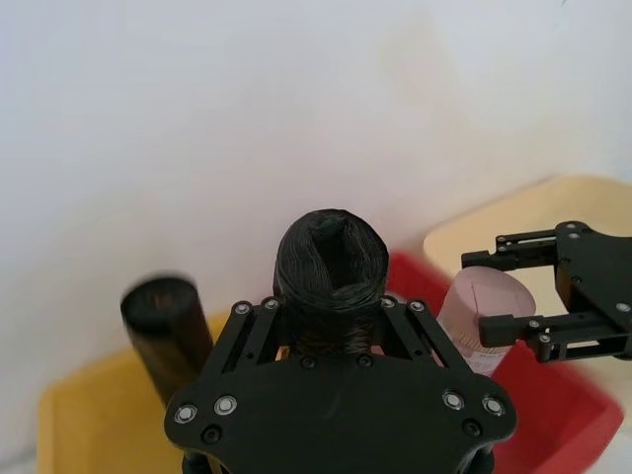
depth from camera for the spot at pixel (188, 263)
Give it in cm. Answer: It's roughly 33.1 cm from the lens.
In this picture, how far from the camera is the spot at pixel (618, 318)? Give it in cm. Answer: Close to 17.9 cm.
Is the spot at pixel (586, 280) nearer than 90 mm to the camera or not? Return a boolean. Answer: False
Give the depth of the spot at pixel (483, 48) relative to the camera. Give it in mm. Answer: Estimated at 398 mm.
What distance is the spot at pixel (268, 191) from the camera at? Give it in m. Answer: Somewhere near 0.334 m.
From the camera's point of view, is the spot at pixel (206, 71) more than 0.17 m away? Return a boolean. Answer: True
